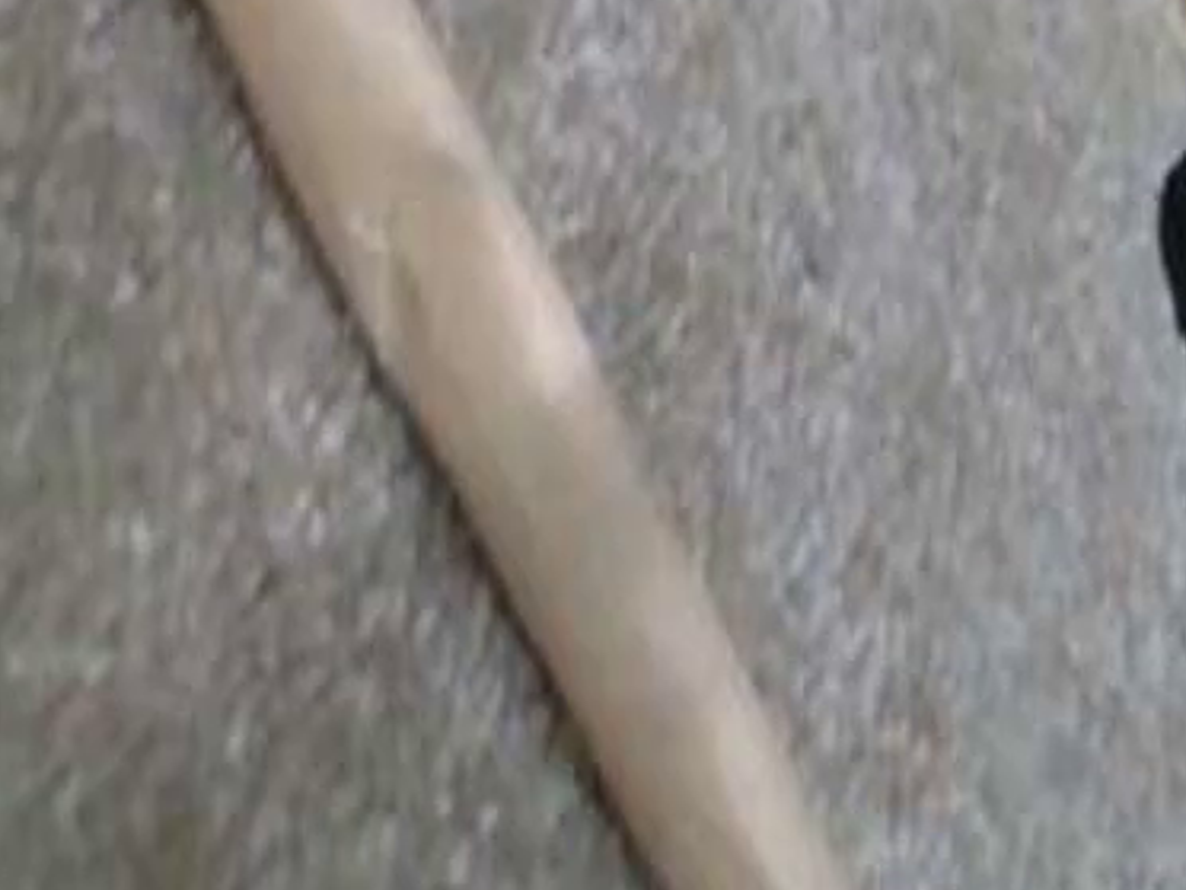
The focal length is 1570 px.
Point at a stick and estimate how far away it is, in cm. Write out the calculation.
Position in the image: (326, 39)
Edges: (287, 194), (465, 102)
Size in pixels = sqrt((465 - 287)**2 + (194 - 102)**2) = 200 px
Real size ~ 1.9 cm
Depth = focal length * real size / size in pixels = 1570 * 1.9 / 200 = 14.9 cm
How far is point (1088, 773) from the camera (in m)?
0.226
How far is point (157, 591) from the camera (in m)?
0.135
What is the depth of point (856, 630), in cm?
19.8
